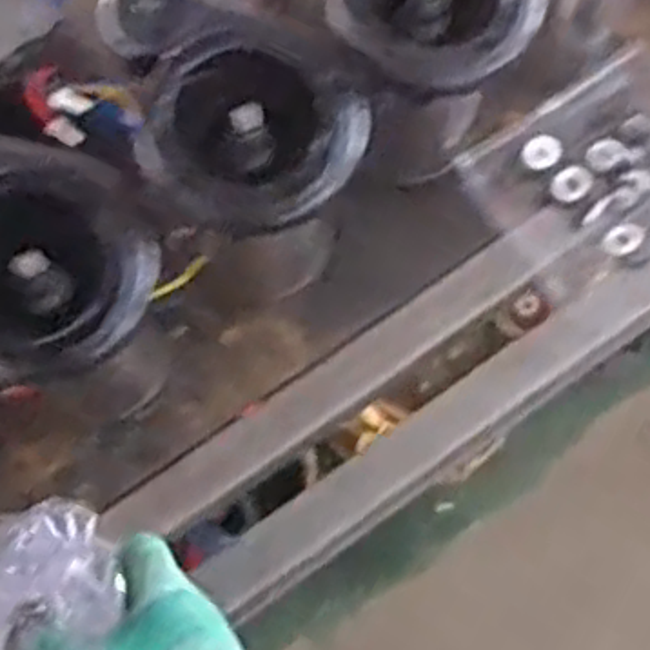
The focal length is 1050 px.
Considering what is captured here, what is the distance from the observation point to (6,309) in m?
0.550

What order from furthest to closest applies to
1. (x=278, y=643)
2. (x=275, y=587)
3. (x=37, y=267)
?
(x=278, y=643) → (x=275, y=587) → (x=37, y=267)

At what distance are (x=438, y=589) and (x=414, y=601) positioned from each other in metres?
0.036

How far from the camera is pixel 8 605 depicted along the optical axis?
588 mm

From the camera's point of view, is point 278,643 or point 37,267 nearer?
point 37,267

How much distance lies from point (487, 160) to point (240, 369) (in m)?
0.224

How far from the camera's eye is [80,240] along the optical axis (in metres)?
0.554

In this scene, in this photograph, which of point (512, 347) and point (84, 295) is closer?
point (84, 295)

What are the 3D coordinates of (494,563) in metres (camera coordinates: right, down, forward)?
(0.228, 0.322, 1.408)

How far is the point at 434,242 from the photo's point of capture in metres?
0.737

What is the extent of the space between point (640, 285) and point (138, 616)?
0.402 meters

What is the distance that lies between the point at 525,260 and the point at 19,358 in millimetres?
360

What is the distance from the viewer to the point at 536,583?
55.12 inches

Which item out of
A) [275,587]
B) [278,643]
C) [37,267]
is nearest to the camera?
[37,267]

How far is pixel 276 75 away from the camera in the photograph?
572mm

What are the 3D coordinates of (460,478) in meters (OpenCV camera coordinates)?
(0.183, 0.208, 1.418)

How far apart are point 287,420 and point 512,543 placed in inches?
31.08

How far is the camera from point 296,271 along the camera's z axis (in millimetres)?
710

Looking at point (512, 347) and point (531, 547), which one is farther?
point (531, 547)

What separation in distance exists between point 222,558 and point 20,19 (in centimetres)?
40.9

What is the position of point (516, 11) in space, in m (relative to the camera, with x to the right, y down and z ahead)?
(0.106, -0.173, 0.586)

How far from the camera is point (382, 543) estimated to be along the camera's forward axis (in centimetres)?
139.5

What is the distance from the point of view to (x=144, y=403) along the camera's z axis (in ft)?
2.305
